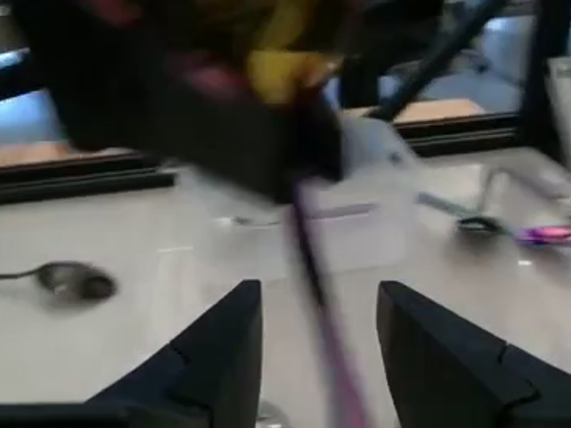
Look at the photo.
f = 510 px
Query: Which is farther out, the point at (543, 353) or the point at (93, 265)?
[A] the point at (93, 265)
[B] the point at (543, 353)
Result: [A]
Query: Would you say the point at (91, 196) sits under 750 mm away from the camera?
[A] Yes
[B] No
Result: [A]
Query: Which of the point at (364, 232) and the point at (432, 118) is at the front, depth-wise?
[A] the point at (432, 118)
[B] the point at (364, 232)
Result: [B]
